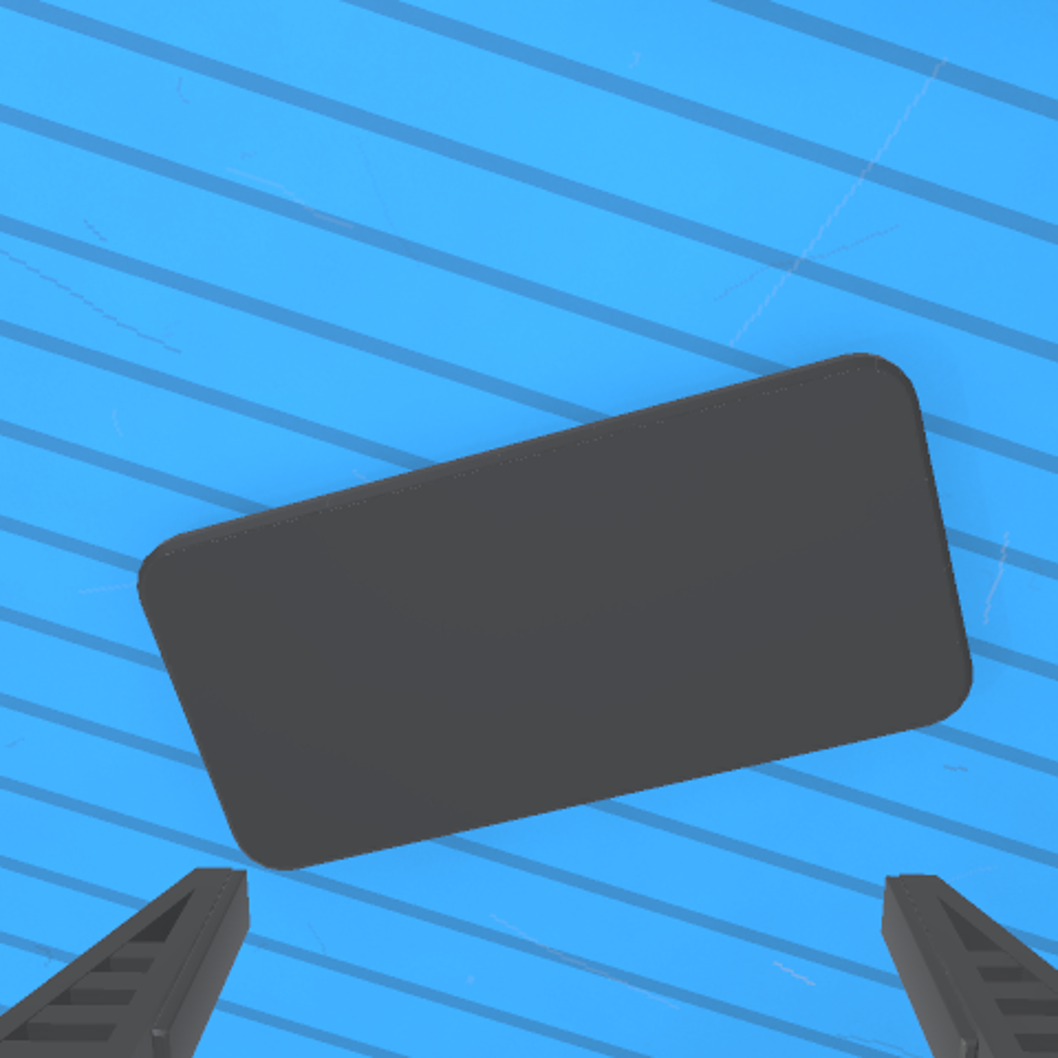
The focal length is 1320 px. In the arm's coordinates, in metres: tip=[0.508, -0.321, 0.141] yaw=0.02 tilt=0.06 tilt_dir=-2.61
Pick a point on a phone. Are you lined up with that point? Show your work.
Phone: at (569, 616)
Going straight down, the gripper lands at: (598, 587)
Error right in the picture ≈ -0.005 m
Error up in the picture ≈ -0.006 m
Picture right, in the arm's axes = (cos(yaw), sin(yaw)) = (cos(0.02), sin(0.02)) = (1.000, 0.020)
Picture up, in the arm's axes = (-sin(yaw), cos(yaw)) = (-0.020, 1.000)
Move = error right · picture right + error up · picture up = -0.005 · (1.000, 0.020) + (-0.006) · (-0.020, 1.000) = (-0.005, -0.006) m
New position = tip + move = (0.508, -0.321) + (-0.005, -0.006) = (0.503, -0.327) m
Distance to move = √((-0.005)² + (-0.006)²) = 0.008 m
Lined up (within 0.02 m)? 0.008 < 0.02, so yes
